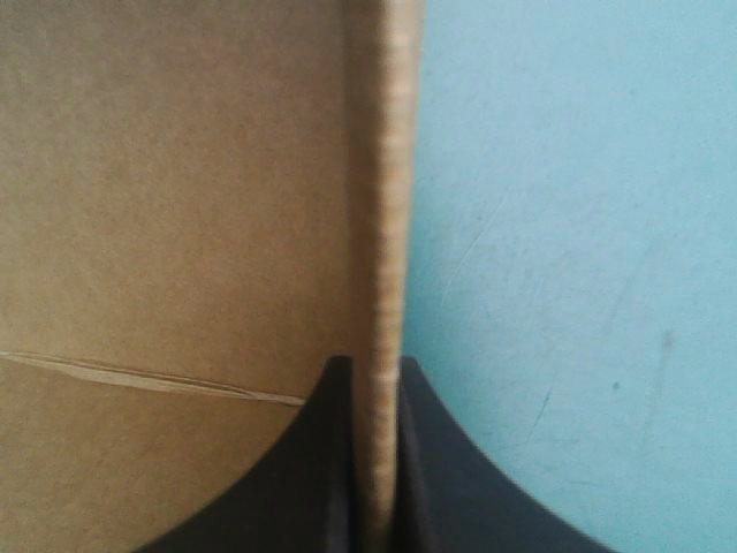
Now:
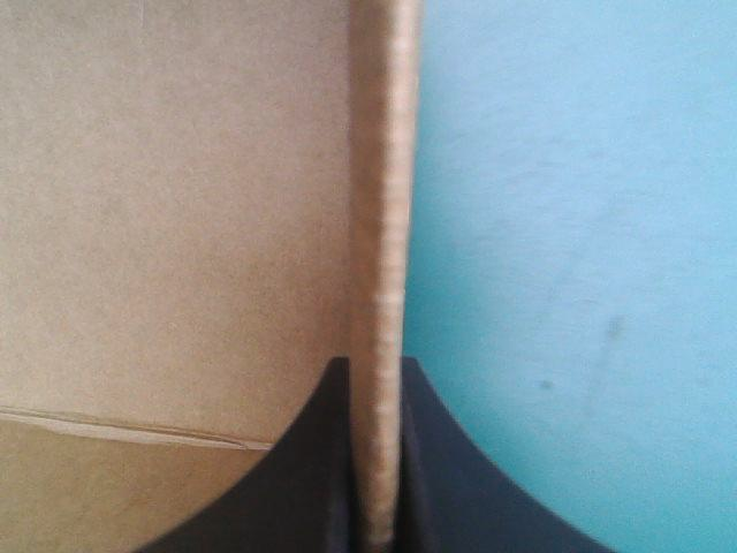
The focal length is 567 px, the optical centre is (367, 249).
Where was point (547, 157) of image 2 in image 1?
[588, 194]
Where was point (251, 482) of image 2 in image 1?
on the gripper
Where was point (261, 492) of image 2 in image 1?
on the gripper
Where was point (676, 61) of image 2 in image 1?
[683, 128]
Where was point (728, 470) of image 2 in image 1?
out of view
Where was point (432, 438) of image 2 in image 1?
on the gripper
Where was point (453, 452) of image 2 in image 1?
on the gripper
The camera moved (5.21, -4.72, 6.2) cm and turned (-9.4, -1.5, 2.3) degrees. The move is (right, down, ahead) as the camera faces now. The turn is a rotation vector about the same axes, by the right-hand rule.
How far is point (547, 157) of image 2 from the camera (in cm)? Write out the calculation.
In image 1: (588, 194)
Lens distortion: small
Corrected for the turn = (588, 194) rotated by (9.4, 1.5, -2.3) degrees = (608, 87)
Parallax in y = 87 − 157 = -70 px
Pixels from centre = 87 − 249 = -162 px
Depth = (focal length × move down − pixels from centre × move ahead) / parallax = (567 × (-4.72) − (-162) × 6.2) / (-70) = (-2676.24 − (-1004.4)) / (-70) = -1671.84 / (-70) = 23.9 cm
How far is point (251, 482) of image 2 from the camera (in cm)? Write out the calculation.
In image 1: it moves with the camera, so can't triangulate
Estimated depth ≈ 7.5 cm
